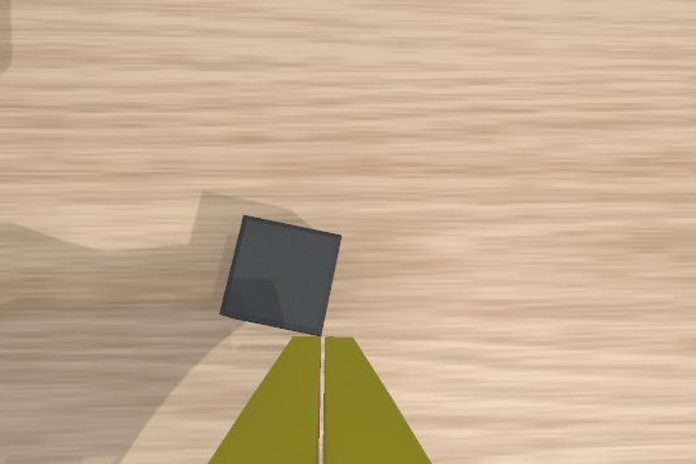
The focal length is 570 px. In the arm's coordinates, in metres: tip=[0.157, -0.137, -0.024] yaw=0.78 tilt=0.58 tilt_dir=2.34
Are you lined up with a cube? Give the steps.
Cube: at (281, 276)
Going straight down, the gripper lands at: (321, 364)
Error right in the image ≈ -0.008 m
Error up in the image ≈ 0.018 m
Image right, in the arm's axes = (cos(yaw), sin(yaw)) = (cos(0.78), sin(0.78)) = (0.711, 0.703)
Image up, in the arm's axes = (-sin(yaw), cos(yaw)) = (-0.703, 0.711)
Move = error right · image right + error up · image up = -0.008 · (0.711, 0.703) + 0.018 · (-0.703, 0.711) = (-0.018, 0.007) m
Target = tip + move = (0.157, -0.137) + (-0.018, 0.007) = (0.139, -0.130) m
Distance to move = √((-0.018)² + 0.007²) = 0.019 m
Lined up (within 0.02 m)? 0.019 < 0.02, so yes
